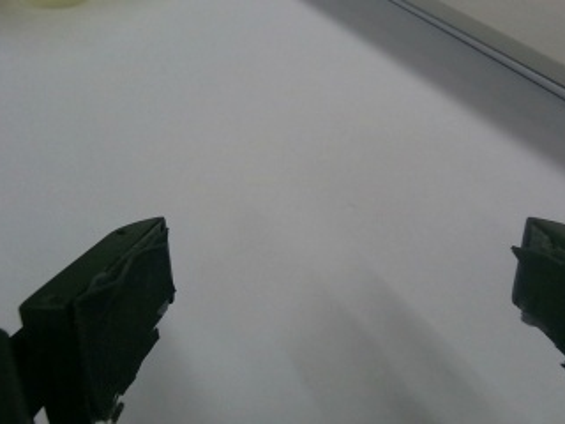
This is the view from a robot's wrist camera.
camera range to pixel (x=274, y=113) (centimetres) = 19.8
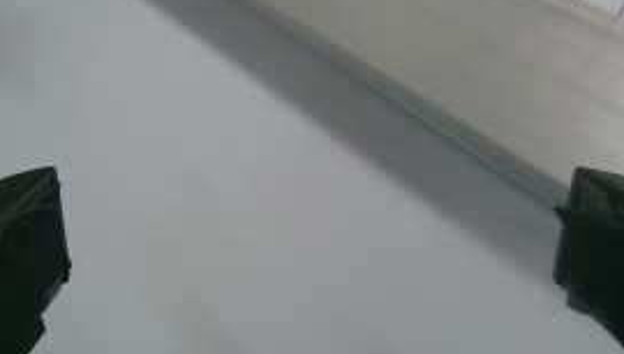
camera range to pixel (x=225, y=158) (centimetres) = 24.7
